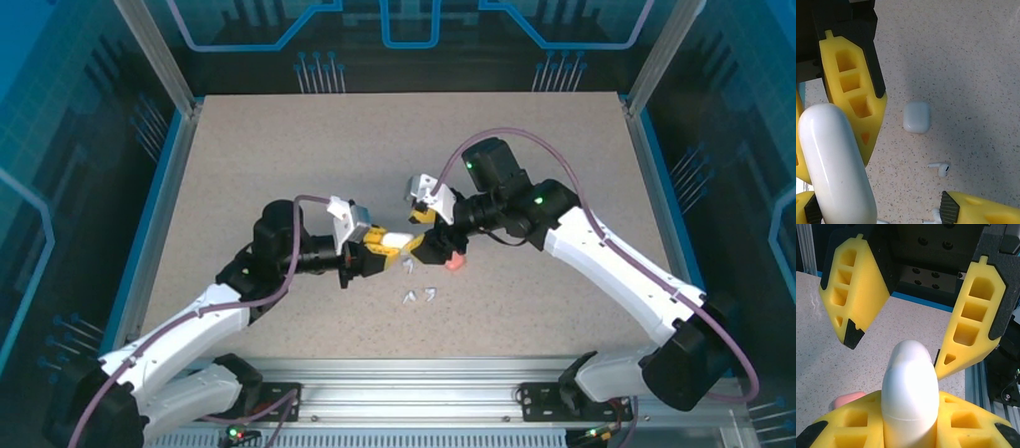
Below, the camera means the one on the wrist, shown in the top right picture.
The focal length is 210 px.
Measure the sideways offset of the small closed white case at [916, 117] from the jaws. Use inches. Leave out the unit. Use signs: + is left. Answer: -2.4
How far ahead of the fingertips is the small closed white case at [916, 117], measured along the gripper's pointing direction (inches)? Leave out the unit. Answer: 10.3
